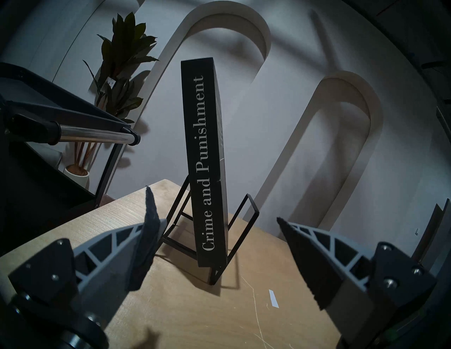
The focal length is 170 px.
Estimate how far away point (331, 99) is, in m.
1.547
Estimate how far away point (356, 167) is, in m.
1.553
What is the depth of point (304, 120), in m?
1.573
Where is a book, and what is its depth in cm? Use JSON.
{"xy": [199, 82], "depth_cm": 19.1}
